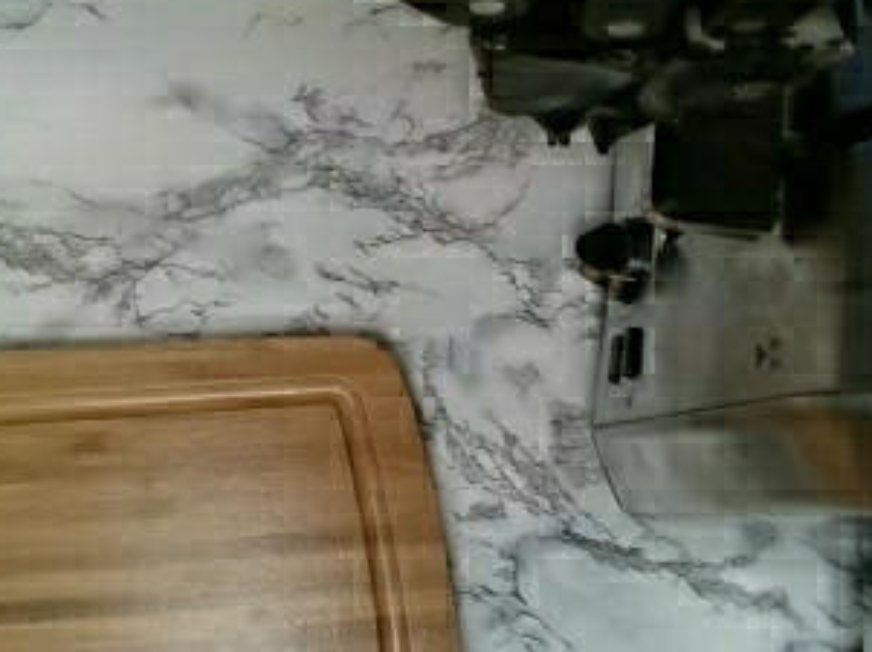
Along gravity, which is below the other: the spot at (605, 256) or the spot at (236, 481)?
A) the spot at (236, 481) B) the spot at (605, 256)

A

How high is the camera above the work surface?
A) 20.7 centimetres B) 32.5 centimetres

B

